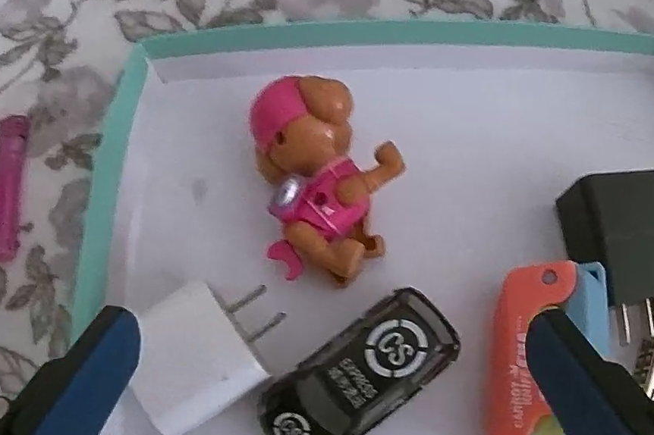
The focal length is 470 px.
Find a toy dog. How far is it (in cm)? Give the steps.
Location: (313, 171)
Edges: (276, 186), (405, 169)
Size in pixels = √((405 − 276)² + (186 − 169)²) = 130 px
Actual size ≈ 4.5 cm
Depth = focal length × actual size ÷ size in pixels = 470 × 4.5 ÷ 130 = 16.3 cm
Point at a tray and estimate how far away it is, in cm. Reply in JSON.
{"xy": [108, 201], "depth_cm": 17.1}
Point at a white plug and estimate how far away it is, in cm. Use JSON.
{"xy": [199, 357], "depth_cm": 13.5}
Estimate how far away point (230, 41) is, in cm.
20.1
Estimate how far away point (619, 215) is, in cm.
15.0
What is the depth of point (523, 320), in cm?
14.2
